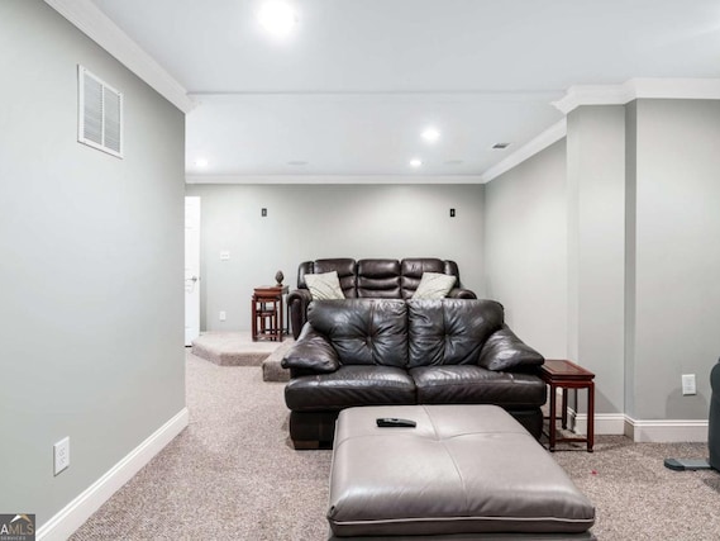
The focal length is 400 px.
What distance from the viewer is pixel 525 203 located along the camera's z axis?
15.2ft

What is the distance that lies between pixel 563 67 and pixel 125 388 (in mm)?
3274

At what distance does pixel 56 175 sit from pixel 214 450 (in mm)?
1858

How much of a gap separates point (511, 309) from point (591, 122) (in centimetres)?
276

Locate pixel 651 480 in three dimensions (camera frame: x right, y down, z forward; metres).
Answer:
(1.63, 1.18, 2.26)

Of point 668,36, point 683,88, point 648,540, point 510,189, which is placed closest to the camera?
point 648,540

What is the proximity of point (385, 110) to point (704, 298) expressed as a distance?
268 centimetres

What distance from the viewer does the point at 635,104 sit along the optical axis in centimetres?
277

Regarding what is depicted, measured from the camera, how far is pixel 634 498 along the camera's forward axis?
6.85 feet

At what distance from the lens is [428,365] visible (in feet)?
10.2

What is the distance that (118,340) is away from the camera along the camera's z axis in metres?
2.19

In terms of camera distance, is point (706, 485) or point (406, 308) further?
point (406, 308)

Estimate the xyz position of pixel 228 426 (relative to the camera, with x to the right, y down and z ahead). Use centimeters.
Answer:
(-99, 117, 302)

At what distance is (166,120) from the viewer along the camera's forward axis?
2.73 metres

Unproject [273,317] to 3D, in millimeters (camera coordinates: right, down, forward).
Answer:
(-1200, 652, 5599)

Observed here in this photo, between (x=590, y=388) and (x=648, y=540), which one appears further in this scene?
(x=590, y=388)

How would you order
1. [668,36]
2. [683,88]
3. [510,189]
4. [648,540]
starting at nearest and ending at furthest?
[648,540], [668,36], [683,88], [510,189]

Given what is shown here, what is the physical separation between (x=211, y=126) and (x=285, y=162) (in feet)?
5.14

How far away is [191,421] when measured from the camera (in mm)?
3130

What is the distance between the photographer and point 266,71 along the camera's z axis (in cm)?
261

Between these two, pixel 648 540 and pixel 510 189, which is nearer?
pixel 648 540

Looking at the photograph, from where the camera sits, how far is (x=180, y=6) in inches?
75.8

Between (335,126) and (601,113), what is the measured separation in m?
2.12
